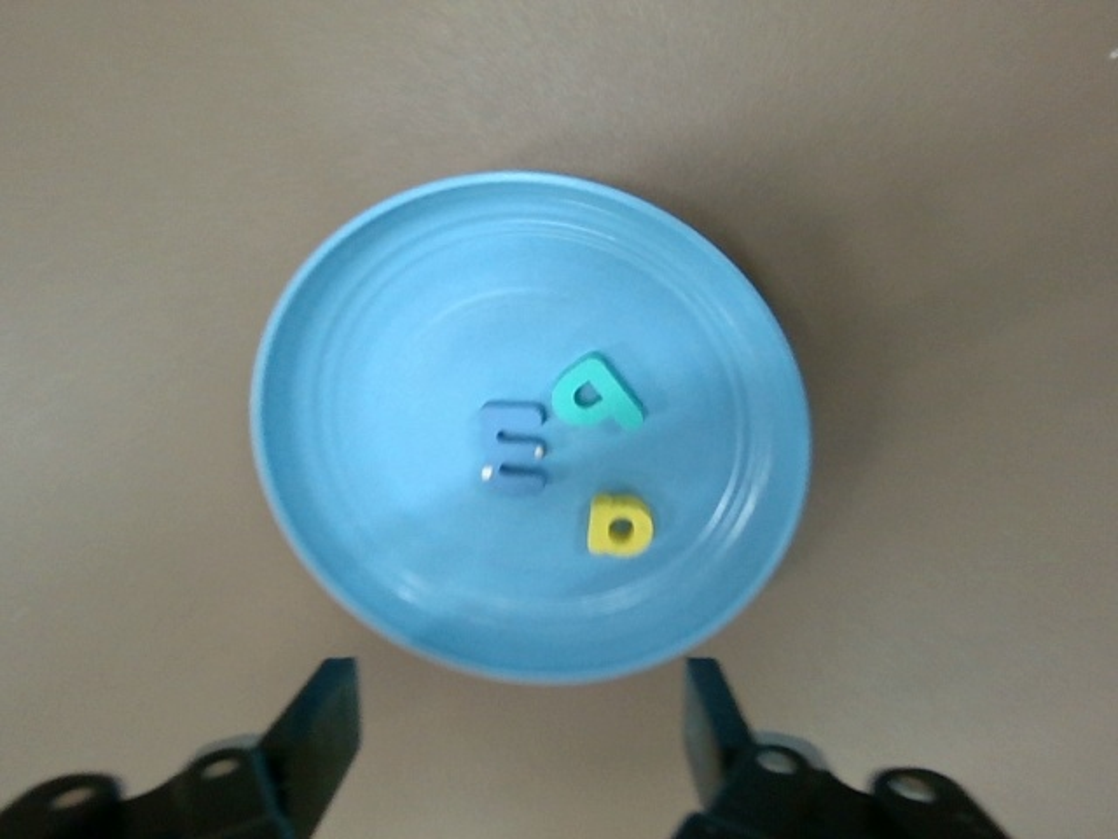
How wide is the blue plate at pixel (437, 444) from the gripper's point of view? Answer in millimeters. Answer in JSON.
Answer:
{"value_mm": 194}
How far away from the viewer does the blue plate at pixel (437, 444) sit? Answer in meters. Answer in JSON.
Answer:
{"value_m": 0.262}
